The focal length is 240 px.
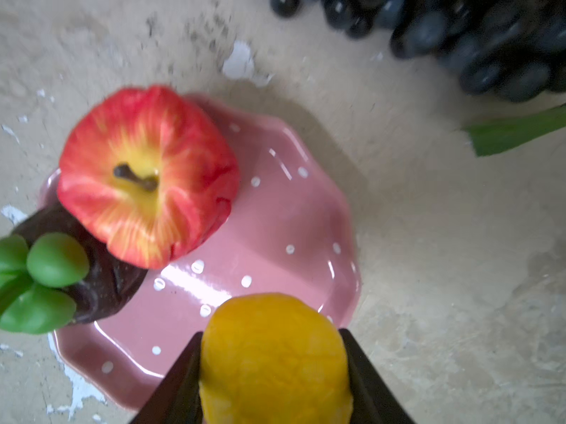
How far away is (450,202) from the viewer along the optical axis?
6.69 inches

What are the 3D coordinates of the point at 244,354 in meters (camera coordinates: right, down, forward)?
(-0.011, 0.039, 0.070)

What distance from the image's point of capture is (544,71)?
0.124m

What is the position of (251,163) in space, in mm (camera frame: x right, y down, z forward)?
(-20, -28, 145)

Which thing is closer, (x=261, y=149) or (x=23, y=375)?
(x=261, y=149)

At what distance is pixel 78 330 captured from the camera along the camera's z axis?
5.80 inches

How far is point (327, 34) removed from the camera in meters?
0.148

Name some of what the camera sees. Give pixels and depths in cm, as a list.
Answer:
- yellow lemon (273, 370): 6.8 cm

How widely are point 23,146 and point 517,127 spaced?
12.55 inches

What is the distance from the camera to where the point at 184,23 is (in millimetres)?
140

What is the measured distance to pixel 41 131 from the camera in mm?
143

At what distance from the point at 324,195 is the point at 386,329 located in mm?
110

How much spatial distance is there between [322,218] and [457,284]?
0.371ft

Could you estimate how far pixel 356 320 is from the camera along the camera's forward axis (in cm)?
17.8

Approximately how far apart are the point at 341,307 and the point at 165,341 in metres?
0.121

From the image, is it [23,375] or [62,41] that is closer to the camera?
[62,41]

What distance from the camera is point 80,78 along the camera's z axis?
0.460 feet
